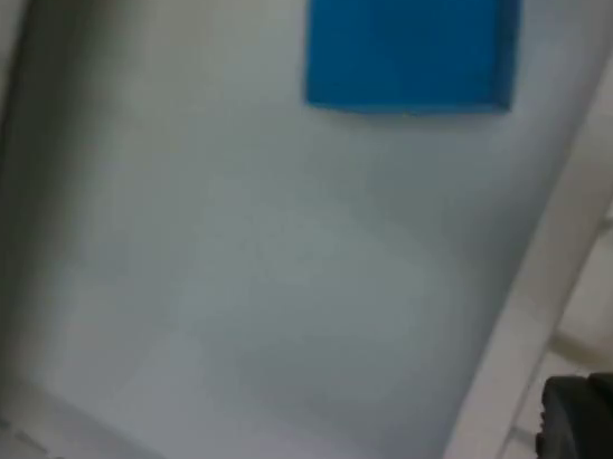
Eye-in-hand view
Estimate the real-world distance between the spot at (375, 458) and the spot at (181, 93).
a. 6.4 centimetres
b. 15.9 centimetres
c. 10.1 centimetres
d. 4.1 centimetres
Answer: b.
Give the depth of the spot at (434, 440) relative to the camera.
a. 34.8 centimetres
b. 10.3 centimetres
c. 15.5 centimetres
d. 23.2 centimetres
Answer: d.
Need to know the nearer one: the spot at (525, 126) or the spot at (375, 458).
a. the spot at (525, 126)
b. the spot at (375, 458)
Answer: a.
